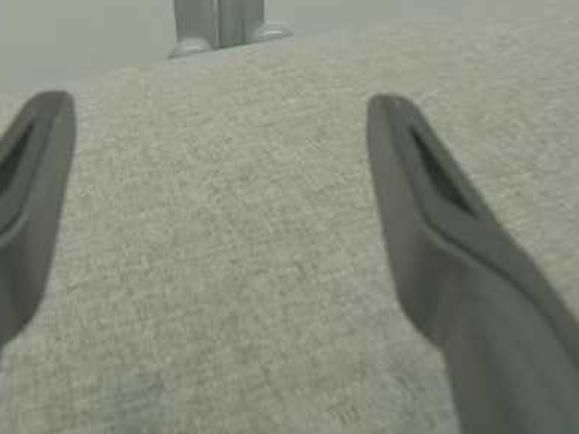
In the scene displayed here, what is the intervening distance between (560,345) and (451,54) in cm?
18.8

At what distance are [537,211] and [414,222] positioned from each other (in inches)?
3.56

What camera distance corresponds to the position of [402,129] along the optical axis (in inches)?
4.03

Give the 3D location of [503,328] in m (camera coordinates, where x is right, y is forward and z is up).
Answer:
(0.021, 0.078, -0.011)

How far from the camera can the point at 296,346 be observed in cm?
14.0

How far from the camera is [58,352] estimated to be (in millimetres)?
138

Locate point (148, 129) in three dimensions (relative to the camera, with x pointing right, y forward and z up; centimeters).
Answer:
(-4.0, 20.9, 2.5)

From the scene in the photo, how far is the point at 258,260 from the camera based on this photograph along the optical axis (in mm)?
159

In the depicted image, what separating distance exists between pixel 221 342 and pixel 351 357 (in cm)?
2.3

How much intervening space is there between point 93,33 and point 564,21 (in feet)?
1.22

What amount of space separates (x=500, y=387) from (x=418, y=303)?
0.02 meters

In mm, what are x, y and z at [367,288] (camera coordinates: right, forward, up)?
(15, 152, -14)

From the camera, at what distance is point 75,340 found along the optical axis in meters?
0.14

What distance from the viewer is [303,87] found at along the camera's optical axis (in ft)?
0.75

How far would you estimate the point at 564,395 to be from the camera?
7.2 centimetres

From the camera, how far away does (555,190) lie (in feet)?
0.59

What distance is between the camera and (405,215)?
3.71 inches

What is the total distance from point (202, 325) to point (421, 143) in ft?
0.21
